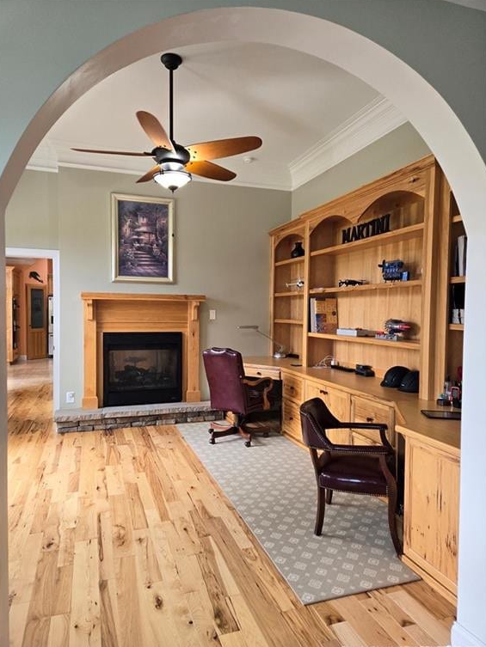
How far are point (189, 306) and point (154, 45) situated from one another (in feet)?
13.2

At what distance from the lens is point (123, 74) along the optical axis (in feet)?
10.6

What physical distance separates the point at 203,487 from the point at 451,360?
6.84 feet

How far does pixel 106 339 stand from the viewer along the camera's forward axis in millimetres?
5033

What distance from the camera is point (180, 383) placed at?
5338mm

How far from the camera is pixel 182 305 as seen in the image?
532cm

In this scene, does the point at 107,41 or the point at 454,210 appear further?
the point at 454,210

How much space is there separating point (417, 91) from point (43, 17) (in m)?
1.30

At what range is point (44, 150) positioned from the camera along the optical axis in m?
4.76

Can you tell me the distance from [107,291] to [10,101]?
4.01 m

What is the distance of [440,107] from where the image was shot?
1.53 meters

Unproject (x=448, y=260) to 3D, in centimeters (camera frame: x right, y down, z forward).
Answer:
(138, -42, 272)

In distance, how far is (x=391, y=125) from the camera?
12.2 ft

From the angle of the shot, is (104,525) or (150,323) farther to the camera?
(150,323)

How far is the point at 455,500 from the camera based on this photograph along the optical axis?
1.92 m

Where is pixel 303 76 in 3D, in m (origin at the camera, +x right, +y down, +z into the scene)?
(0.49, -2.01, 3.29)

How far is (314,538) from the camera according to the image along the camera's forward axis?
2475 mm

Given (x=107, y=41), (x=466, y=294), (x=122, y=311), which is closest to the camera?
(x=107, y=41)

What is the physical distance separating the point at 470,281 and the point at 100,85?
3.33 metres

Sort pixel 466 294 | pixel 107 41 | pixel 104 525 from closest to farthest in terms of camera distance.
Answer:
pixel 107 41 < pixel 466 294 < pixel 104 525

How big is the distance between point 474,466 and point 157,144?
2732 millimetres

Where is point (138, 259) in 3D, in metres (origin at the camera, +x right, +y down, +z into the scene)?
(-1.33, -0.80, 5.12)
